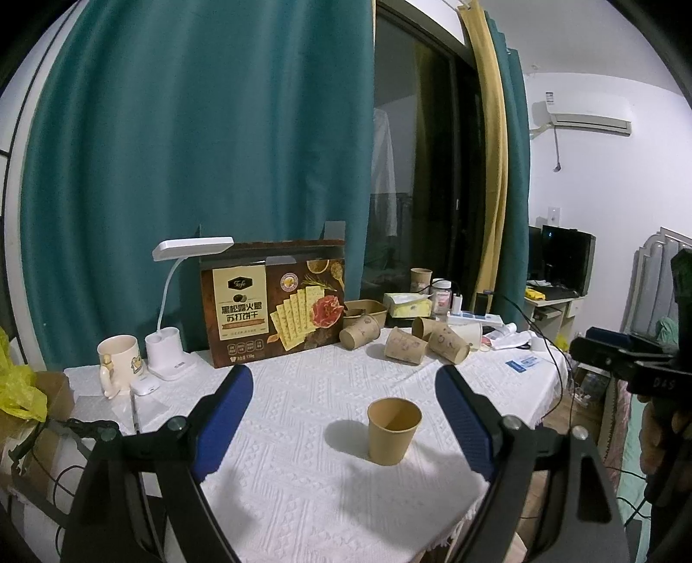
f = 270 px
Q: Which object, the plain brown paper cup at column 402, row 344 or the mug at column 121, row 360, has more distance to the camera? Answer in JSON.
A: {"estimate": "plain brown paper cup"}
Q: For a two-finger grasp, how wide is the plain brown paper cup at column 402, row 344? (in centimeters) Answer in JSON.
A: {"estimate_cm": 5.9}
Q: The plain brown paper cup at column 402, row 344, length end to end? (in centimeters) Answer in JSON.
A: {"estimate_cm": 8.7}
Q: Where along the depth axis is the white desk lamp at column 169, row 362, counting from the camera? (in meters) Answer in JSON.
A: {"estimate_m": 0.463}
